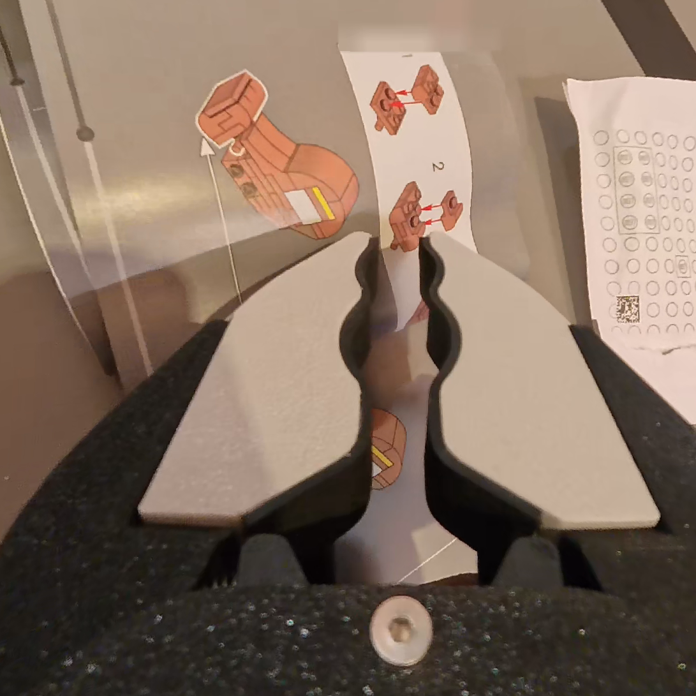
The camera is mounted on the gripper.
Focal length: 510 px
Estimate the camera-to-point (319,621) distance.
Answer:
about 5.5cm
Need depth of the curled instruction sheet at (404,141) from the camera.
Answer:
about 13.8cm
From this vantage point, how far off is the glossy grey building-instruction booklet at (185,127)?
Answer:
about 12.0cm
